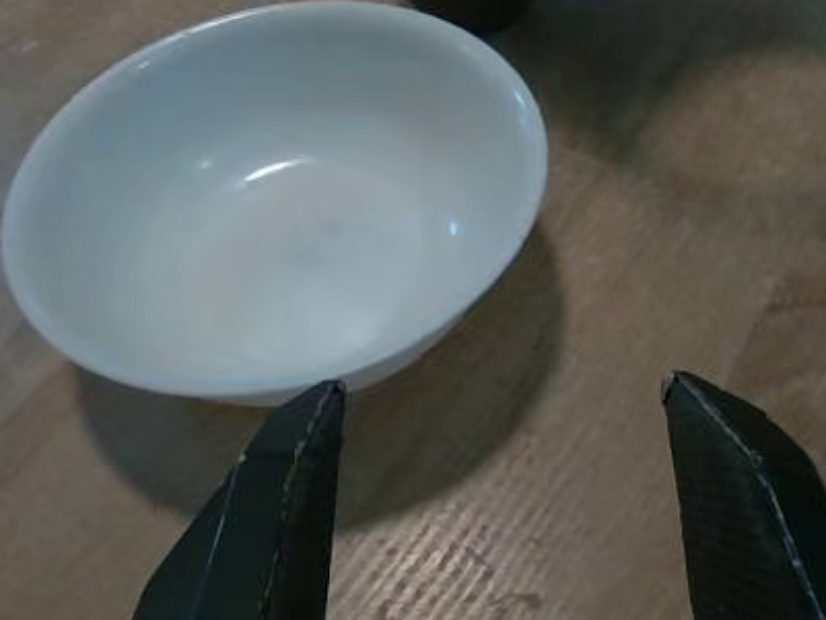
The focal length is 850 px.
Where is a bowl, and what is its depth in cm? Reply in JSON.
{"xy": [277, 200], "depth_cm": 28.5}
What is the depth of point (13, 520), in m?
0.236
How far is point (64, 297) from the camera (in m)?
0.238
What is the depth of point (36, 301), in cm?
22.1
